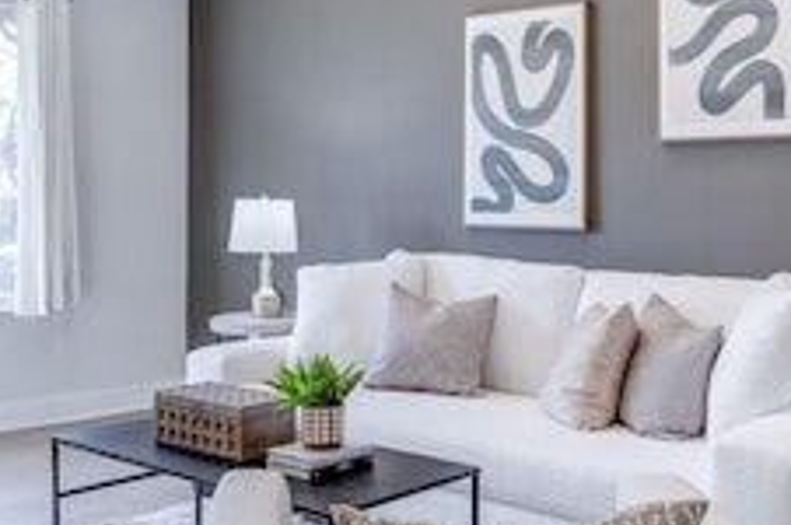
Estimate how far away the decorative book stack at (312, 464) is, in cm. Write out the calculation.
Opposite edges: (265, 459), (371, 465)
True size ≈ 28.3 cm
Size in pixels = √((371 - 265)² + (465 - 459)²) = 106 px
Focal length ≈ 1150 px
Depth = focal length · true size / size in pixels = 1150 · 28.3 / 106 = 307.0 cm
